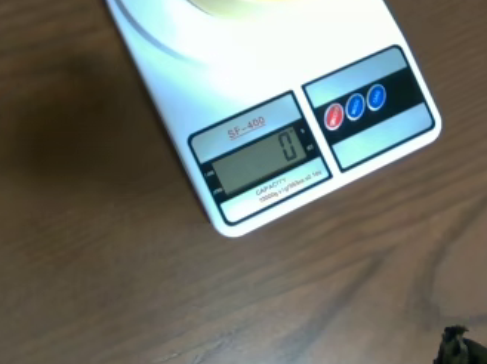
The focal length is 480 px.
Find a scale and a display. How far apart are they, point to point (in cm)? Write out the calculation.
Scale: pixel (289, 91), depth ≈ 27.5 cm
Display: pixel (270, 156), depth ≈ 27.1 cm
Gap in the image plane ≈ 3.9 cm
Depth gap = 27.5 − 27.1 = 0.4 cm
Distance = √(gap in the image plane² + depth gap²) = √(3.9² + 0.4²) = 3.9 cm
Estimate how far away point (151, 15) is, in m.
0.261
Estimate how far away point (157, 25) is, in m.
0.262
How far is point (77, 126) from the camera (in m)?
0.284
